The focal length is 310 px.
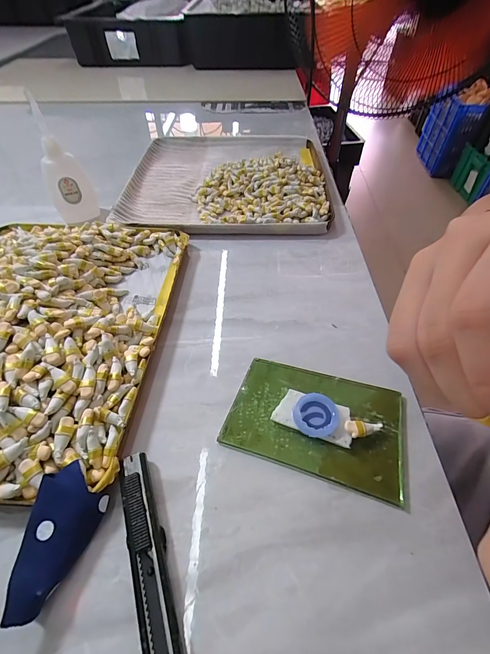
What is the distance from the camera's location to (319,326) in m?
0.246

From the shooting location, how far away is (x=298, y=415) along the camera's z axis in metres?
0.186

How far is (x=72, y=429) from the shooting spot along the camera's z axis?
17.6 centimetres

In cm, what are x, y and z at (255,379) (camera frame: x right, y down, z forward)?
(0.8, 3.6, 21.1)

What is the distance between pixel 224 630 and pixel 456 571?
11.3 cm

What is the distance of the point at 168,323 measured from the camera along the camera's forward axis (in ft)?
0.814

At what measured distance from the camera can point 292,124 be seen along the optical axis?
57.1 centimetres

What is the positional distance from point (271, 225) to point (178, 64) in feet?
2.417

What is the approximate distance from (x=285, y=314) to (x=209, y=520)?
0.507 feet

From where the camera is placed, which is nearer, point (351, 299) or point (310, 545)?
point (310, 545)

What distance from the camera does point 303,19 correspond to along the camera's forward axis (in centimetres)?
50.7

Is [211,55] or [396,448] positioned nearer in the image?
[396,448]

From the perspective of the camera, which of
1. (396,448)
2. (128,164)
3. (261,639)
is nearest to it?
(261,639)

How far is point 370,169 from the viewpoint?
1.690 metres

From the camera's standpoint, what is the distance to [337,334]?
0.240 meters

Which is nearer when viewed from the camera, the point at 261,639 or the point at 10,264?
the point at 261,639

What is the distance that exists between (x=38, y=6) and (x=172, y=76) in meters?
0.726

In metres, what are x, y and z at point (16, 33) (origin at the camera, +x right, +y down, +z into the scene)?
(-0.799, -1.025, 1.075)

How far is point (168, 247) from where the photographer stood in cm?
29.9

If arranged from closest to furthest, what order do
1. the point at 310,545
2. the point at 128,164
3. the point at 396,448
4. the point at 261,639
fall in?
the point at 261,639 → the point at 310,545 → the point at 396,448 → the point at 128,164

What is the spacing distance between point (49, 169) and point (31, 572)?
0.325m

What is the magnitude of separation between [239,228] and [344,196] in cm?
164.6

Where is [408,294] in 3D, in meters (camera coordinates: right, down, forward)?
(0.067, -0.013, 0.126)
